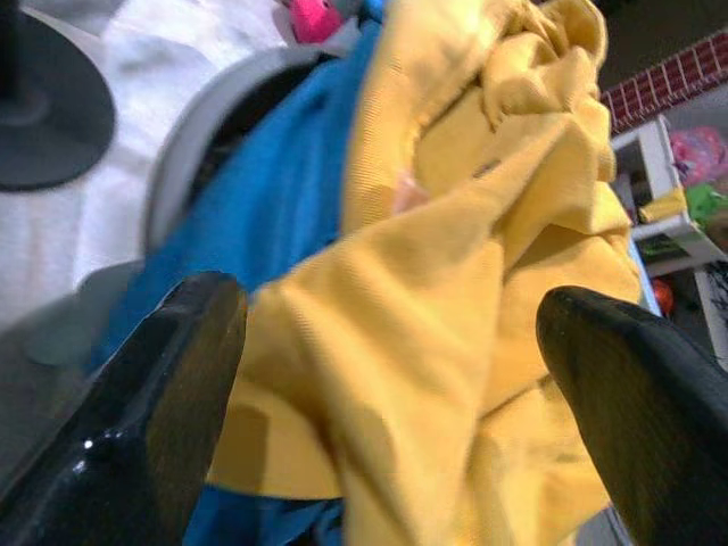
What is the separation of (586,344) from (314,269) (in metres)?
0.082

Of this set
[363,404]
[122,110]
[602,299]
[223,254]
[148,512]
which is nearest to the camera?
[148,512]

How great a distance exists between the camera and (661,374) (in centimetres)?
6.6

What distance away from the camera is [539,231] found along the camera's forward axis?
18.6cm

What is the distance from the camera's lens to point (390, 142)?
7.35 inches

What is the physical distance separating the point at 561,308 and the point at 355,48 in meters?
0.178

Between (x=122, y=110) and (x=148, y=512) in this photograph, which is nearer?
(x=148, y=512)

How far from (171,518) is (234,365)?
3.7 cm

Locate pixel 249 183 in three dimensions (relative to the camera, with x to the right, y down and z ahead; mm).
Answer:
(-49, -37, 191)

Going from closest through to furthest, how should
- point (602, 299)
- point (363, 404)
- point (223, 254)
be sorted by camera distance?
1. point (602, 299)
2. point (363, 404)
3. point (223, 254)

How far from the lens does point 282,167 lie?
0.195 meters

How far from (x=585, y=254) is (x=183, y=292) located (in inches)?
6.73

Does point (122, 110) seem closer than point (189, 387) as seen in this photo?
No

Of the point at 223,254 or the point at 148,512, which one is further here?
the point at 223,254

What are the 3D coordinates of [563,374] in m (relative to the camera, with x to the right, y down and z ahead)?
(0.040, 0.021, 0.095)

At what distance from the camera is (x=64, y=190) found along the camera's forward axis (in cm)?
73.0

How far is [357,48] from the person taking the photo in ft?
0.726

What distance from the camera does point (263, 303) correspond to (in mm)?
134

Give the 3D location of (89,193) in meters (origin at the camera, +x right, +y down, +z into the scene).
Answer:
(-0.452, -0.128, 0.751)

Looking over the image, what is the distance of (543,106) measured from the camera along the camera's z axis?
197 mm

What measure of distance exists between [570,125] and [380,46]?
0.091 metres

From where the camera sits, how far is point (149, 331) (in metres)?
0.072

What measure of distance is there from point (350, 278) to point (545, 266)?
96 mm
